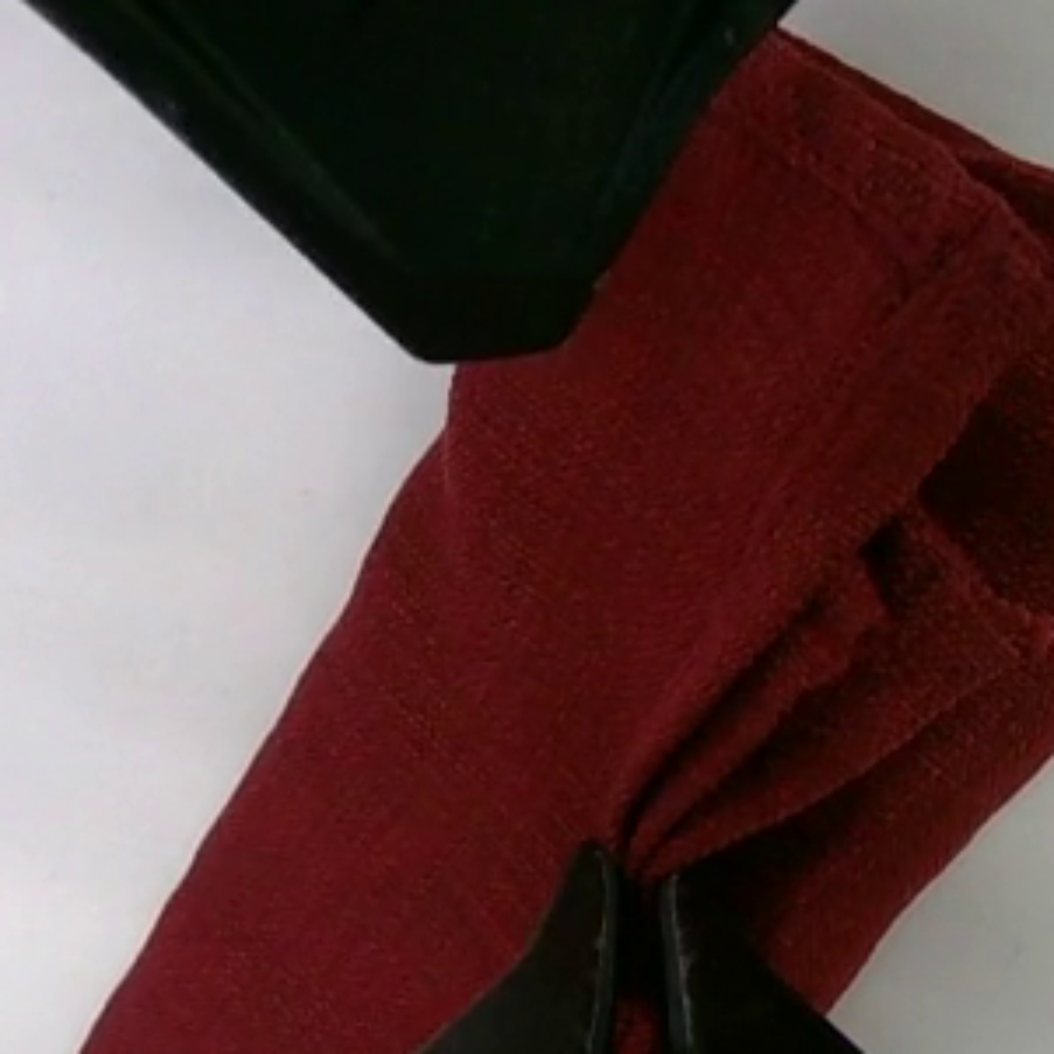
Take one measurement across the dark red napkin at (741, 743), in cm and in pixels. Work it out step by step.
Physical span: about 8.0 cm
Endpoints: (415, 477), (920, 889)
Span in pixels = sqrt((920 - 415)^2 + (889 - 477)^2) = 652 px
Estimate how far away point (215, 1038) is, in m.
0.196
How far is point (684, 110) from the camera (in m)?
0.085
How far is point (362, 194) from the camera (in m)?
0.078
